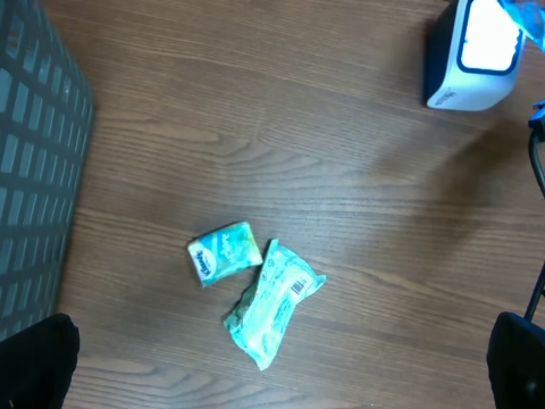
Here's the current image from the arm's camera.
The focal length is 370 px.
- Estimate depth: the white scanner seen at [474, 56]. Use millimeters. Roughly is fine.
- 418mm
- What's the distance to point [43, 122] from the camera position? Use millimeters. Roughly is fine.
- 290mm
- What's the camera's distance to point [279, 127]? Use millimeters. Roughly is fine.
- 461mm
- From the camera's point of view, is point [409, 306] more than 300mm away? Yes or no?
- Yes
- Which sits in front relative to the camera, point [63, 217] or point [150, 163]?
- Point [63, 217]
